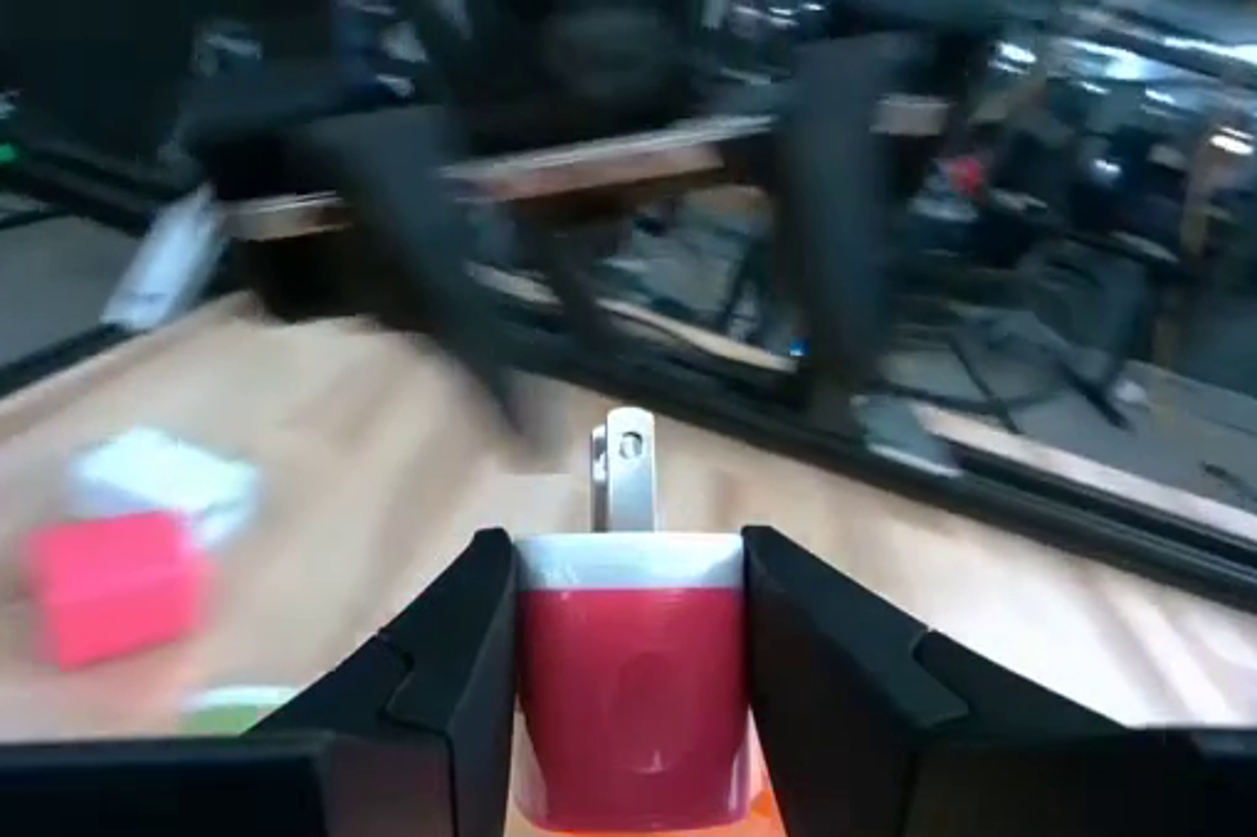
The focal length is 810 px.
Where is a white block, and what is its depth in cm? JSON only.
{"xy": [146, 472], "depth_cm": 28.0}
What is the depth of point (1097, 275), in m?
3.543
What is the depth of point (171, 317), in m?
0.431
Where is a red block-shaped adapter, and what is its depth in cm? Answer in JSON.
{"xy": [114, 566], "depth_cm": 22.8}
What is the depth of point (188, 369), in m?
0.393
